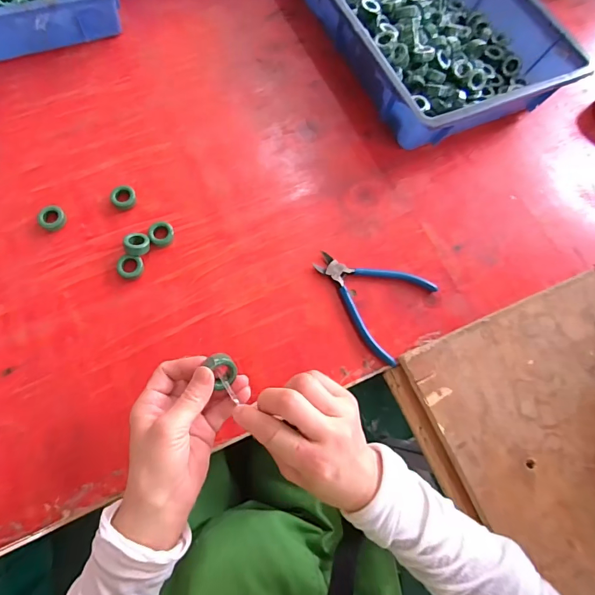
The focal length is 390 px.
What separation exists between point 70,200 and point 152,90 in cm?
20.3

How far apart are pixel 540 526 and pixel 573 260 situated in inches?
12.49

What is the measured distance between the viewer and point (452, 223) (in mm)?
545

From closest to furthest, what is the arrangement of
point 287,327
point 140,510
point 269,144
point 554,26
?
point 140,510 < point 287,327 < point 269,144 < point 554,26

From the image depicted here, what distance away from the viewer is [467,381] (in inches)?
18.95

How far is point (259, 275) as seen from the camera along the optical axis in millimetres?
475

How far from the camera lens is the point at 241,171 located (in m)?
0.508

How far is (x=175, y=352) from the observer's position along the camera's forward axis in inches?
17.31

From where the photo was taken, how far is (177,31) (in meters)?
0.552

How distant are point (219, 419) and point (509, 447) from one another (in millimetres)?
320

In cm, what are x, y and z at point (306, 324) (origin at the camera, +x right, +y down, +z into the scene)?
(0.8, 2.9, 47.0)

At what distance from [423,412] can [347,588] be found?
0.627 ft

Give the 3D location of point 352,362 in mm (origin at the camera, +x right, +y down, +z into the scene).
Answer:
(60, 73, 478)

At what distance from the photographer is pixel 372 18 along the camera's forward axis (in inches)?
21.73

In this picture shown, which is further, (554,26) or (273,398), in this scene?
(554,26)

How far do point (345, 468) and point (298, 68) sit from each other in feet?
1.793

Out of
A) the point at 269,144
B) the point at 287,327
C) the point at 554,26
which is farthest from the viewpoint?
the point at 554,26

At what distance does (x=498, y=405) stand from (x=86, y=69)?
703 mm

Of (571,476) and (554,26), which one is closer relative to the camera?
(571,476)

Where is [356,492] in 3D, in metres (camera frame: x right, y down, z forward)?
(0.042, 0.149, 0.329)

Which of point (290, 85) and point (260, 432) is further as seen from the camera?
point (290, 85)

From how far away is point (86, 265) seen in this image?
1.445ft

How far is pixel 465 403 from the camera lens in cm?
47.3
